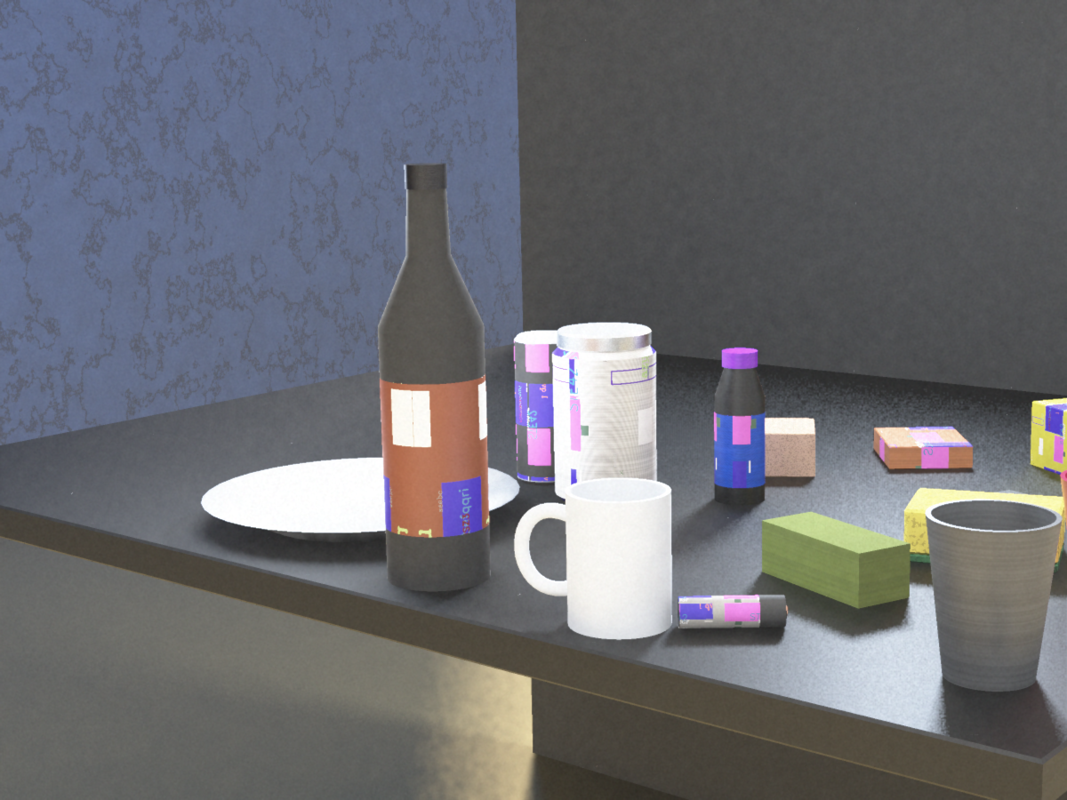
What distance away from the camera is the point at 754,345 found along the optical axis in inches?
85.34

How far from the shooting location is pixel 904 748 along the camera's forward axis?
95.3 cm

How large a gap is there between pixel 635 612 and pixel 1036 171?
100.4 centimetres

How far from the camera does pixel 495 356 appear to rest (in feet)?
7.447

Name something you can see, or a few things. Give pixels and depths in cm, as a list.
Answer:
- box (923, 448): 156.7 cm

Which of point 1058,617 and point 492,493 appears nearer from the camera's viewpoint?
point 1058,617

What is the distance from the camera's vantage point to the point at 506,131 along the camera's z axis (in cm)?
599.0

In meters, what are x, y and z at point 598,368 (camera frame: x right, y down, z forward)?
(0.054, -0.026, 1.426)

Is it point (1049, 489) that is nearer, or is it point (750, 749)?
point (1049, 489)

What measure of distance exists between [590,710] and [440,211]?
1.372 m

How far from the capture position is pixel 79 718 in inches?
106.48

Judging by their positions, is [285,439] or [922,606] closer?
[922,606]

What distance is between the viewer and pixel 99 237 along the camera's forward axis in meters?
4.154

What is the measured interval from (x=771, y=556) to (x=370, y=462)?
1.482 ft

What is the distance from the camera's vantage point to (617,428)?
1435 millimetres

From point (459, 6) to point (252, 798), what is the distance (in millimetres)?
3747

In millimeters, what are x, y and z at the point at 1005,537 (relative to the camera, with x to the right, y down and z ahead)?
(268, 78, 974)

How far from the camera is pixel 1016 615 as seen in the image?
3.246 feet
